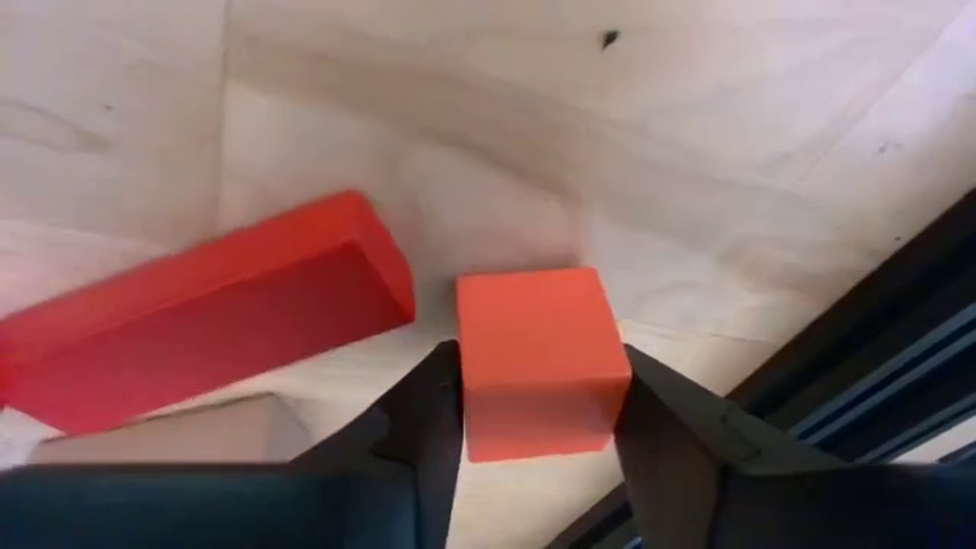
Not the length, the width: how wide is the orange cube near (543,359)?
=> Approx. 2.9 centimetres.
